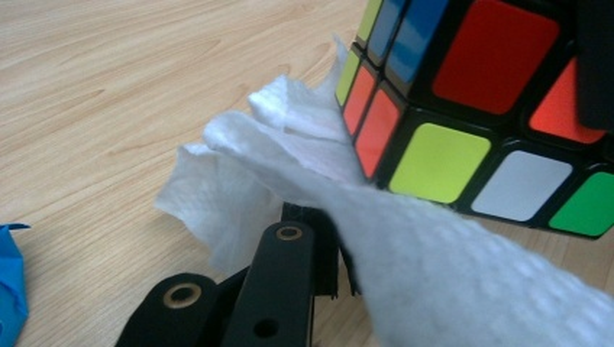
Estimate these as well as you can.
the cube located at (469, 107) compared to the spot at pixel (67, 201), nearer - The cube located at (469, 107).
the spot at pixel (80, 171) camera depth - 169 millimeters.
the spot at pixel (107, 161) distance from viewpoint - 174 millimeters.
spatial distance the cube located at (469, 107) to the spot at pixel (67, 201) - 184 millimeters.
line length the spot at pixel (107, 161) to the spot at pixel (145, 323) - 144 millimeters.
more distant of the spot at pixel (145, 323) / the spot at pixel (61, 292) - The spot at pixel (61, 292).
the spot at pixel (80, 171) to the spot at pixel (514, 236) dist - 235 millimeters.
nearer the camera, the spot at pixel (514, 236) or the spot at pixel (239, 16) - The spot at pixel (514, 236).
